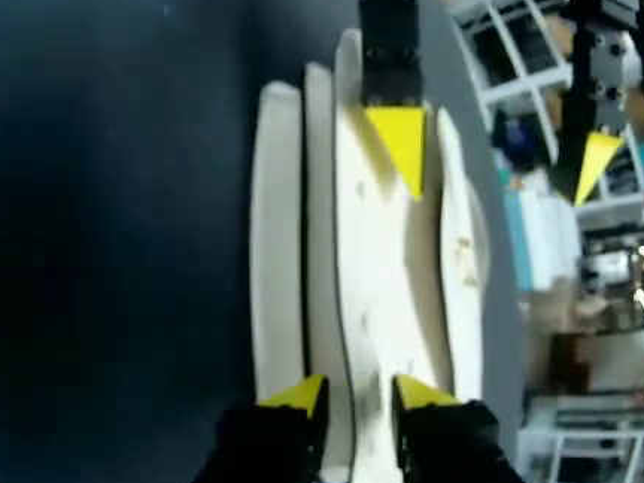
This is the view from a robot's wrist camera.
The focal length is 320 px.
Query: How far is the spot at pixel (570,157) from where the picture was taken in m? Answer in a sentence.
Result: From where the picture was taken, the spot at pixel (570,157) is about 0.109 m away.
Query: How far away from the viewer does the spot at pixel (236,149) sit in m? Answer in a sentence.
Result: The spot at pixel (236,149) lies at roughly 0.146 m from the camera.
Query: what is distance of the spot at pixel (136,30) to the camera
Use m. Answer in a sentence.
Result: The spot at pixel (136,30) sits 0.112 m from the camera.
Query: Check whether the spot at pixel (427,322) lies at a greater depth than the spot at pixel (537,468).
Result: No
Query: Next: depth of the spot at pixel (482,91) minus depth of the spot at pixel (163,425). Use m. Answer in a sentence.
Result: The camera's distance to the spot at pixel (482,91) is greater than its distance to the spot at pixel (163,425) by 2.446 m.
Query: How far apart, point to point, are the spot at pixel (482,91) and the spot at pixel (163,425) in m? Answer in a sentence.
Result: The spot at pixel (482,91) and the spot at pixel (163,425) sit about 3.294 m from each other.
